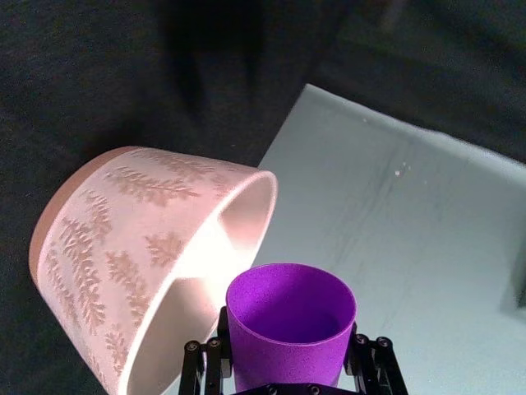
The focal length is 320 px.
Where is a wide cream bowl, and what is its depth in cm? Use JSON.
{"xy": [108, 239], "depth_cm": 12.3}
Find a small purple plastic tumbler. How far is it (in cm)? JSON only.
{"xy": [288, 328], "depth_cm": 16.1}
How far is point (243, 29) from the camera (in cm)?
22.9
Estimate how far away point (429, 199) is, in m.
0.67
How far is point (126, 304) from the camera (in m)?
0.11
